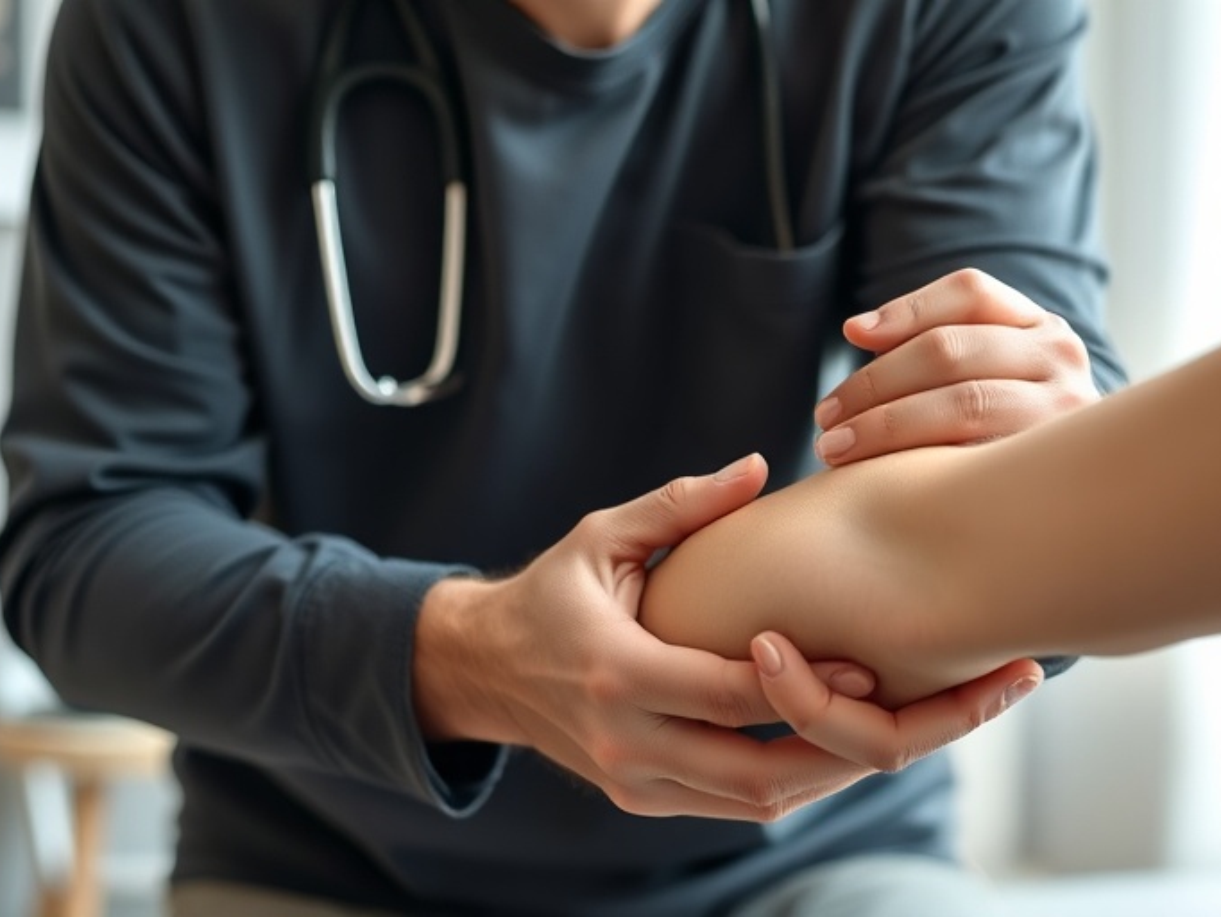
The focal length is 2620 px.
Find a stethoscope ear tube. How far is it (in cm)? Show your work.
Position in the image: (344, 303)
Edge pixels: (333, 181), (410, 407)
Size in the image = √((410 − 333)² + (407 − 181)²) = 239 px
Actual size ≈ 11.5 cm
Depth = focal length × actual size ÷ size in the image = 2620 × 11.5 ÷ 239 = 126.1 cm
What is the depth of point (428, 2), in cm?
130.3
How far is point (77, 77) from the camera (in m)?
1.280
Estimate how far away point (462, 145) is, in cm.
129.1
